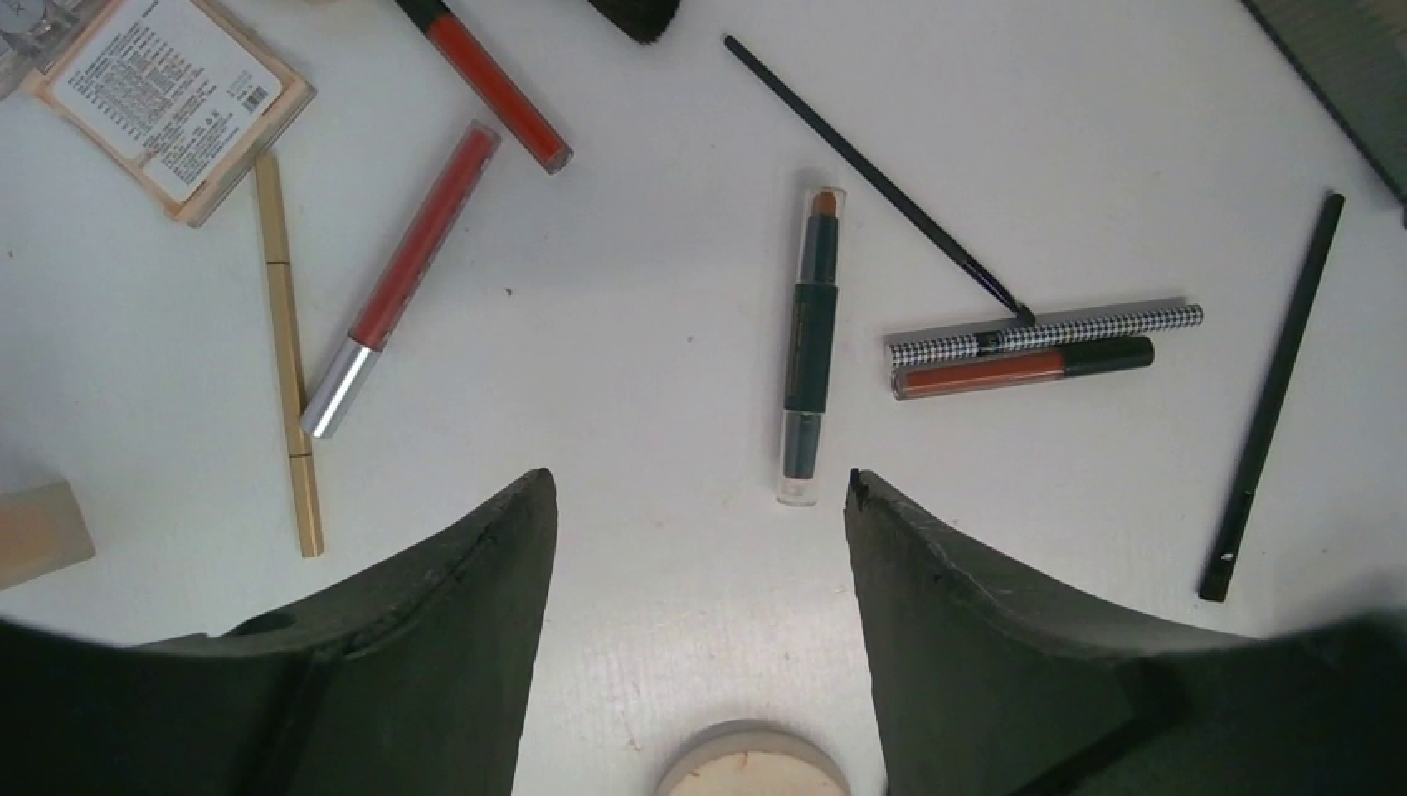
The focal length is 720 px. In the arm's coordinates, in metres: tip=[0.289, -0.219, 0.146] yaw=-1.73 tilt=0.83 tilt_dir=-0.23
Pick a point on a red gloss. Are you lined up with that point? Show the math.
Red gloss: at (407, 266)
Where the gripper would land if it went straight down: (679, 428)
Gap right in the image ≈ -0.100 m
Gap up in the image ≈ 0.063 m
Image right, in the arm's axes = (cos(yaw), sin(yaw)) = (cos(-1.73), sin(-1.73)) = (-0.159, -0.987)
Image up, in the arm's axes = (-sin(yaw), cos(yaw)) = (0.987, -0.159)
Move = gap right · image right + gap up · image up = -0.100 · (-0.159, -0.987) + 0.063 · (0.987, -0.159) = (0.078, 0.089) m
Target = tip + move = (0.289, -0.219) + (0.078, 0.089) = (0.367, -0.130) m
Distance to move = √(0.078² + 0.089²) = 0.118 m
Lined up (within 0.02 m)? 0.118 ≥ 0.02, so no
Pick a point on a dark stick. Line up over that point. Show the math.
Dark stick: at (1218, 571)
Where the gripper would land if it went straight down: (679, 428)
Gap right in the image ≈ 0.227 m
Gap up in the image ≈ -0.064 m
Image right, in the arm's axes = (cos(yaw), sin(yaw)) = (cos(-1.73), sin(-1.73)) = (-0.159, -0.987)
Image up, in the arm's axes = (-sin(yaw), cos(yaw)) = (0.987, -0.159)
Move = gap right · image right + gap up · image up = 0.227 · (-0.159, -0.987) + (-0.064) · (0.987, -0.159) = (-0.099, -0.214) m
Target = tip + move = (0.289, -0.219) + (-0.099, -0.214) = (0.190, -0.433) m
Distance to move = √((-0.099)² + (-0.214)²) = 0.236 m
Lined up already (within 0.02 m)? 0.236 ≥ 0.02, so no
